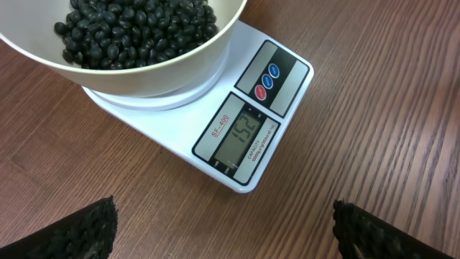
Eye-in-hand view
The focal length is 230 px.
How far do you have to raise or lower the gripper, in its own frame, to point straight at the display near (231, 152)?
1.3in down.
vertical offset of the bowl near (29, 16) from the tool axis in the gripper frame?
2.8in up.
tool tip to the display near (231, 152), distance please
About 4.3in.
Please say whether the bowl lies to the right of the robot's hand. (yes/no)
no
